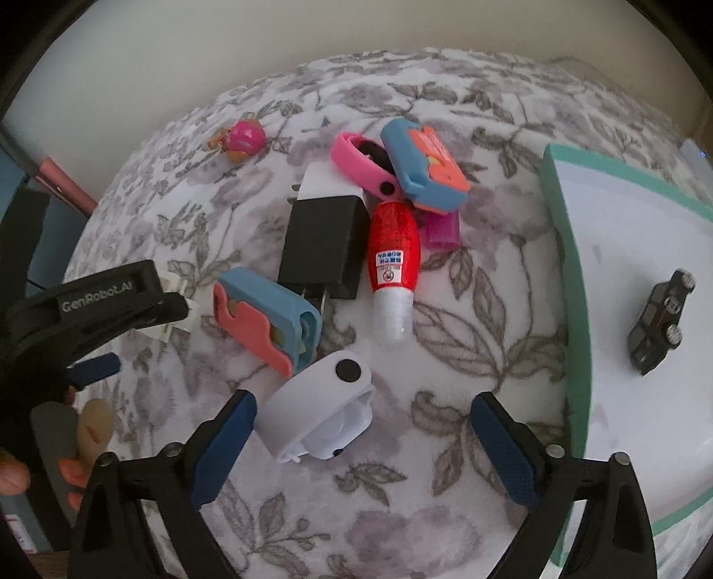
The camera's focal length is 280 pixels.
Query: What depth would a depth sensor at the camera report for the spot at pixel (212,235), in centimeters? Leave out the unit.
Result: 20.2
Query: At what distance from the camera does the spot at pixel (232,495) appear, in centimeters? Leave out the unit.
Result: 12.9
Query: How far away from the viewer does the spot at pixel (510,388) sit, in centimeters? Leave out the unit.
Result: 11.6
Query: Tell me how far into the scene the spot at pixel (354,332) sits, measured from the camera. Use centimeters. Leave out the unit.
Result: 14.5
Query: Along the viewing direction, how far away is the spot at pixel (544,187), in centimeters? Leave out the unit.
Result: 13.6
Query: What distance separates the spot at pixel (544,187) from the spot at pixel (354,332), in centimeters? Leave out the unit.
Result: 15.4
